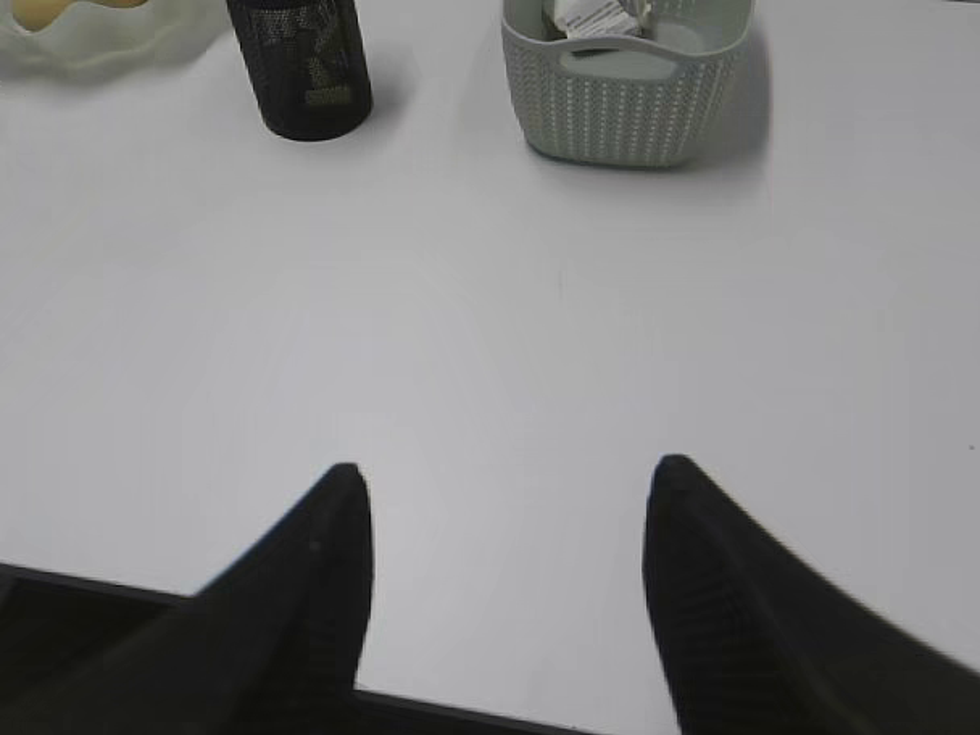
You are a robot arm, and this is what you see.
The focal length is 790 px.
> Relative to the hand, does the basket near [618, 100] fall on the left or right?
right
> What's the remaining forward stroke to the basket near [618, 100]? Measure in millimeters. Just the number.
385
